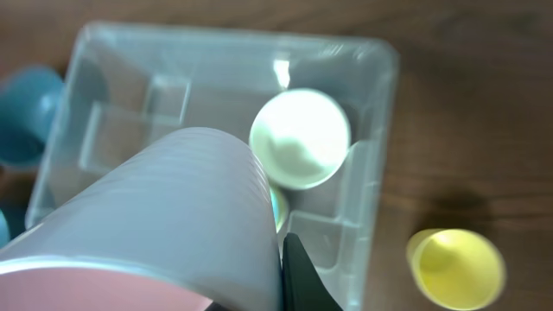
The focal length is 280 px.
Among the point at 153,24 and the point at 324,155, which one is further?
the point at 153,24

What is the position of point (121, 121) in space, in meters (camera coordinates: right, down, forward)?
(-0.236, -0.051, 0.431)

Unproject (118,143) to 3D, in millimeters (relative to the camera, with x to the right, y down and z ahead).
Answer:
(-240, -16, 431)

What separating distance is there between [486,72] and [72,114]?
543 mm

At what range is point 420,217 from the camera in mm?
361

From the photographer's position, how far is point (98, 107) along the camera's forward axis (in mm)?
387

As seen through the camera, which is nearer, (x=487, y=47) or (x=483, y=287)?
(x=483, y=287)

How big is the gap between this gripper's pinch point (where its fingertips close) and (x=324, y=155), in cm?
27.3

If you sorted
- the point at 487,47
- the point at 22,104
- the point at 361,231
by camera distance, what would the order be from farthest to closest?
the point at 22,104 > the point at 487,47 > the point at 361,231

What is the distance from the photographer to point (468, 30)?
0.383m

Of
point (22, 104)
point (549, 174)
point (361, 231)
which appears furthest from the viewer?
point (22, 104)

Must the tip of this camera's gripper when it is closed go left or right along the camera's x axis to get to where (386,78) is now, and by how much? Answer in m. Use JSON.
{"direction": "right", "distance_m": 0.108}

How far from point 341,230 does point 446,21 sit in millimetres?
328

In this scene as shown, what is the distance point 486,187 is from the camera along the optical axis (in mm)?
350

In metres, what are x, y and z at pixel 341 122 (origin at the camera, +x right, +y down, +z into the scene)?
(0.080, -0.038, 0.329)

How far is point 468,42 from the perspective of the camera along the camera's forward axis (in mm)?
380

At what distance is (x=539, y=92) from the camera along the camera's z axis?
1.157 ft

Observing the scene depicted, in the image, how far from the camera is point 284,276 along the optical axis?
0.219 ft

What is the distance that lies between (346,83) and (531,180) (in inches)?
10.08

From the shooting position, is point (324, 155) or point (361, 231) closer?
point (361, 231)

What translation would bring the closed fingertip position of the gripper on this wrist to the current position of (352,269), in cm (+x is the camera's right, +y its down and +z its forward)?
(7.1, 6.8, 15.6)

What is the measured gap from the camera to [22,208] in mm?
469

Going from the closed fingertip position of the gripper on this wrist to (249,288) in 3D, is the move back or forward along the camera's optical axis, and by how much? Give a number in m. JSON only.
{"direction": "back", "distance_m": 0.034}

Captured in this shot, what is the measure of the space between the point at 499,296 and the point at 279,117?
34.0 centimetres

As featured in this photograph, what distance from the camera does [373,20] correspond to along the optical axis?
41.5 cm

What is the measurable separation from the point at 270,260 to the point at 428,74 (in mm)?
402

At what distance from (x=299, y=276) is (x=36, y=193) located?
15.39 inches
